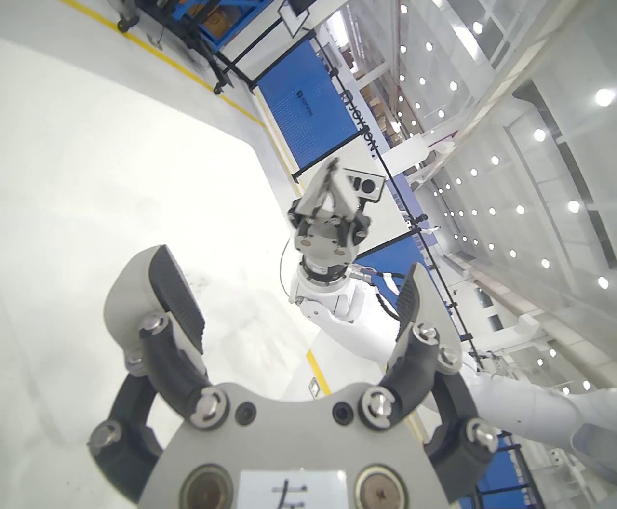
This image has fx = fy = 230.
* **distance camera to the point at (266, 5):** 203.8 cm
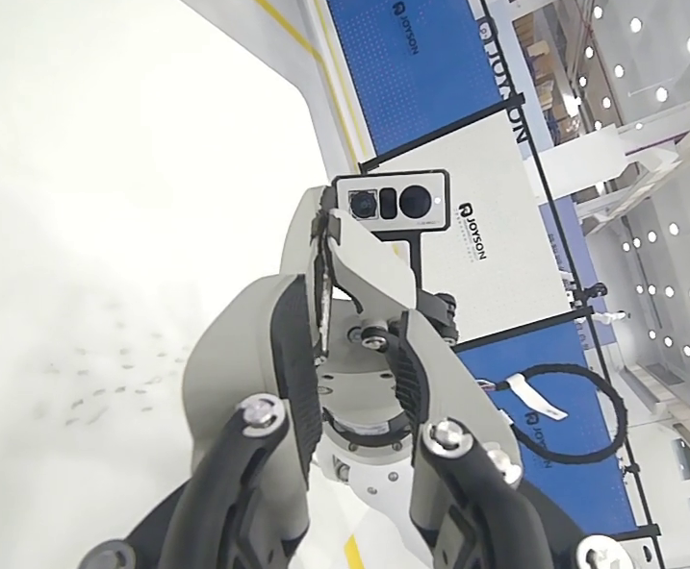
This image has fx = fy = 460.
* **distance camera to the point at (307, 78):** 285.5 cm
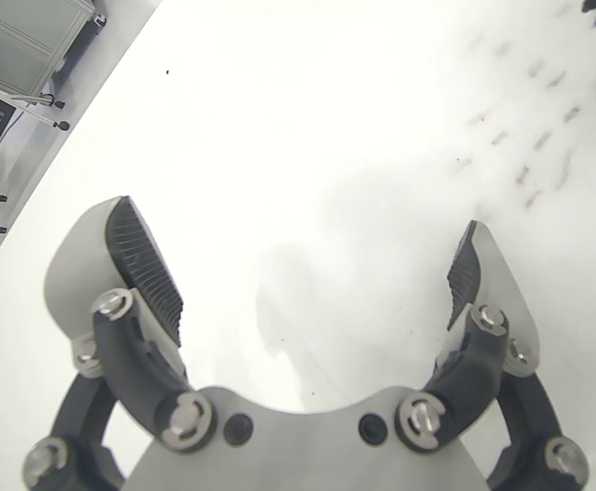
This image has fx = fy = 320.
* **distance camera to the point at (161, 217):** 23.2 cm
